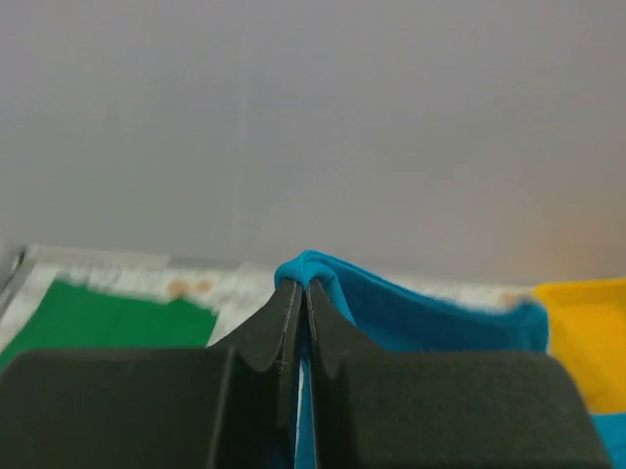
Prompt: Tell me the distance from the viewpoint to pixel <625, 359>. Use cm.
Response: 71 centimeters.

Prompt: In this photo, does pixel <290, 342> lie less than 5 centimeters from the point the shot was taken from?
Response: No.

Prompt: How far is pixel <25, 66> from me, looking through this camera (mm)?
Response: 459 millimeters.

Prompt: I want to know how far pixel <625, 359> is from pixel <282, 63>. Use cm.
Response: 81 centimeters.

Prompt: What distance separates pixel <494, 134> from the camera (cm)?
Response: 57 centimeters.

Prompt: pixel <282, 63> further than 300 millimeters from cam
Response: Yes.

